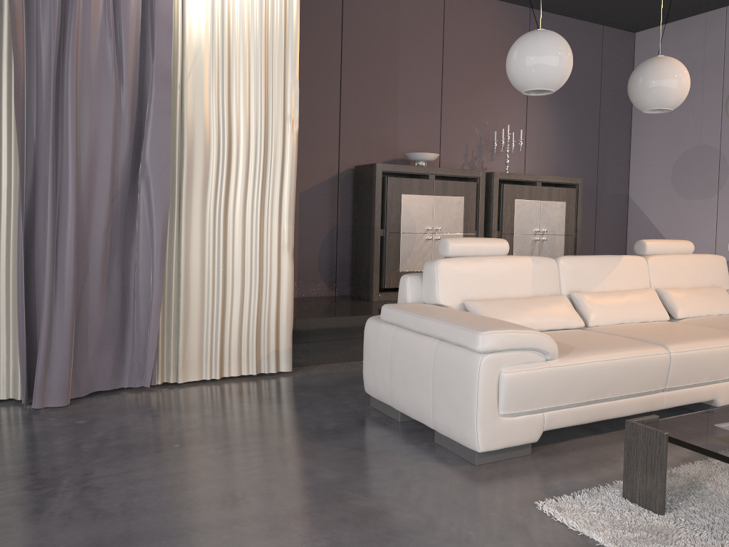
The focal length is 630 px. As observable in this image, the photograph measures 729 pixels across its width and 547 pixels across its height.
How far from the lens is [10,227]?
10.1ft

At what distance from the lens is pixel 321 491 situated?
2.18 meters

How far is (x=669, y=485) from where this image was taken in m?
2.28

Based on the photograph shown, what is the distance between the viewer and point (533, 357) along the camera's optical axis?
251cm

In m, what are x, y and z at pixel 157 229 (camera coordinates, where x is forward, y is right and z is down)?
(3.23, -1.06, -0.06)

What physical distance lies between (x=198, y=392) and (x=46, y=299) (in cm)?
90

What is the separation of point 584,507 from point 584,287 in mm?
1654

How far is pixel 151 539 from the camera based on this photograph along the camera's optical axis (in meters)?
1.83

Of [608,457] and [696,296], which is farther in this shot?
[696,296]

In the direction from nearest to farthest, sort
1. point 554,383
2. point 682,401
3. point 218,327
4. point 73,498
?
point 73,498, point 554,383, point 682,401, point 218,327

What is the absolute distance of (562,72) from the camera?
9.42ft

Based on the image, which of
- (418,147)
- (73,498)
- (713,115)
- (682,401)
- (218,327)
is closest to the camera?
(73,498)

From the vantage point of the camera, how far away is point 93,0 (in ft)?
9.97

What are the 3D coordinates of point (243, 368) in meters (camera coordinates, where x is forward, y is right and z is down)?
(3.66, -0.70, 0.73)

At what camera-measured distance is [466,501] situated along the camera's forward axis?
83.9 inches

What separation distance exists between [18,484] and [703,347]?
2.94 metres

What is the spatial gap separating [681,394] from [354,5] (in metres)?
3.79

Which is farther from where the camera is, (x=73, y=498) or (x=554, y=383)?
(x=554, y=383)

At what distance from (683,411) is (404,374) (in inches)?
60.3

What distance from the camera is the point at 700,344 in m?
3.00

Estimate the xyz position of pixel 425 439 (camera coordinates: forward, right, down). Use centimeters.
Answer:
(272, 26, 85)

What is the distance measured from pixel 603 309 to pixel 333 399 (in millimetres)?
1529
